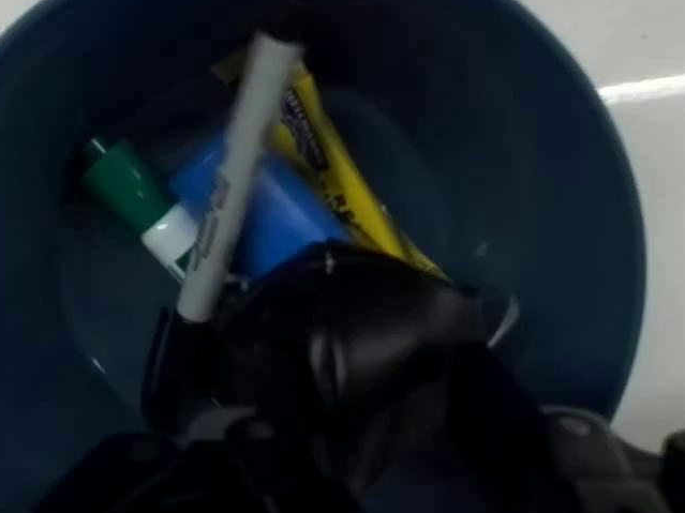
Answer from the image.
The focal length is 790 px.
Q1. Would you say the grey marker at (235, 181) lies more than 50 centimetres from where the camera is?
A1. nope

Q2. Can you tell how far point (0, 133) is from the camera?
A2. roughly 17.4 centimetres

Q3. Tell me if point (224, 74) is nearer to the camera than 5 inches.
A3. nope

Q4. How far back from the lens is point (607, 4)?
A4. roughly 24.8 centimetres

